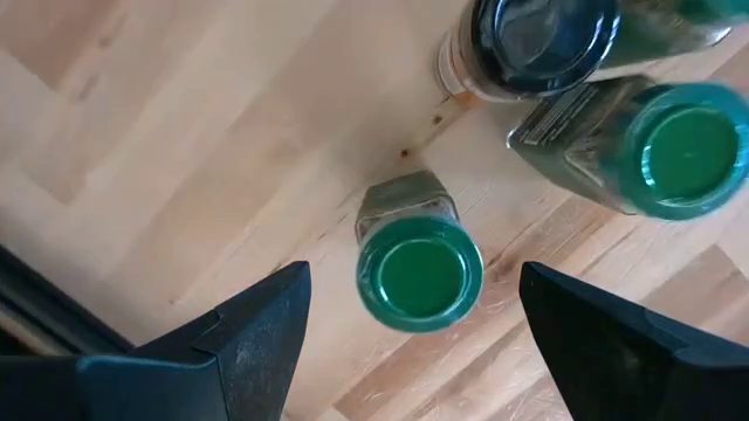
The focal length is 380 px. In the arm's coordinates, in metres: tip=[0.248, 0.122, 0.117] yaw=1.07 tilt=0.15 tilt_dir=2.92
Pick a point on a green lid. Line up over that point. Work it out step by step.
Green lid: pixel (418, 277)
Where the gripper would land: (414, 251)
Gap right in the image ~ 0.002 m
Gap up in the image ~ -0.009 m
Image right, in the arm's axes = (cos(yaw), sin(yaw)) = (cos(1.07), sin(1.07)) = (0.480, 0.877)
Image up, in the arm's axes = (-sin(yaw), cos(yaw)) = (-0.877, 0.480)
Move = gap right * image right + gap up * image up = 0.002 * (0.480, 0.877) + (-0.009) * (-0.877, 0.480) = (0.009, -0.003) m
Target = tip + move = (0.248, 0.122) + (0.009, -0.003) = (0.257, 0.119) m
Length of the move = sqrt(0.009**2 + (-0.003)**2) = 0.009 m
Already lined up (within 0.02 m)? 0.009 < 0.02, so yes
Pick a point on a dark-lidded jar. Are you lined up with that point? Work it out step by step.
Dark-lidded jar: pixel (548, 42)
Where the gripper would land: (414, 251)
Gap right in the image ~ 0.040 m
Gap up in the image ~ 0.069 m
Image right, in the arm's axes = (cos(yaw), sin(yaw)) = (cos(1.07), sin(1.07)) = (0.480, 0.877)
Image up, in the arm's axes = (-sin(yaw), cos(yaw)) = (-0.877, 0.480)
Move = gap right * image right + gap up * image up = 0.040 * (0.480, 0.877) + 0.069 * (-0.877, 0.480) = (-0.041, 0.068) m
Target = tip + move = (0.248, 0.122) + (-0.041, 0.068) = (0.207, 0.190) m
Length of the move = sqrt((-0.041)**2 + 0.068**2) = 0.079 m
Lined up (within 0.02 m)? 0.079 >= 0.02, so no
